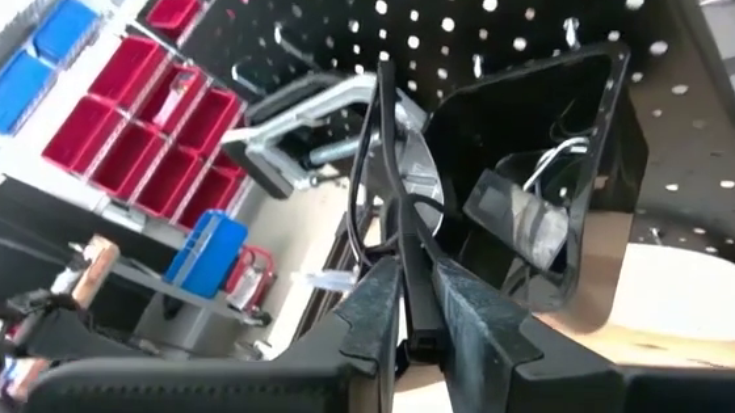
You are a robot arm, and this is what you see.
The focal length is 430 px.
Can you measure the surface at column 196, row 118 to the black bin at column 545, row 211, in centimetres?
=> about 370.4 centimetres
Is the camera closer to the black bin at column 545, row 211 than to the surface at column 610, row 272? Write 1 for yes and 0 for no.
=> 0
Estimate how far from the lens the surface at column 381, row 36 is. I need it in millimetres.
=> about 233 millimetres
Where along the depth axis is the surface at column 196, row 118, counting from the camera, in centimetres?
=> about 350.0 centimetres
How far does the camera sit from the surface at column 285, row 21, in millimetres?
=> about 255 millimetres
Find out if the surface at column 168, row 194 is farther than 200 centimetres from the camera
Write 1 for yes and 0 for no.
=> 1
